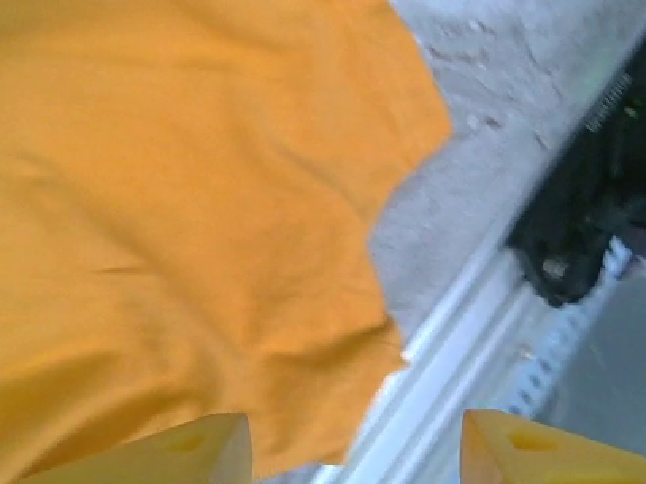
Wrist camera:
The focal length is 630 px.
depth of the spot at pixel (x=364, y=270)
=> 24.6 cm
The spot at pixel (x=154, y=246) or the spot at pixel (x=302, y=195): which one is nearer the camera?
=> the spot at pixel (x=154, y=246)
How far is the spot at pixel (x=365, y=424) from where the picture was taken?
=> 27.6 cm
How far is the spot at pixel (x=10, y=148) from me, looking through this camera?
=> 15.7 cm
What's the camera's distance to the spot at pixel (x=445, y=89)?
=> 25.5 cm
Guess how far the spot at pixel (x=313, y=349) is from the lens.
=> 23.5 cm
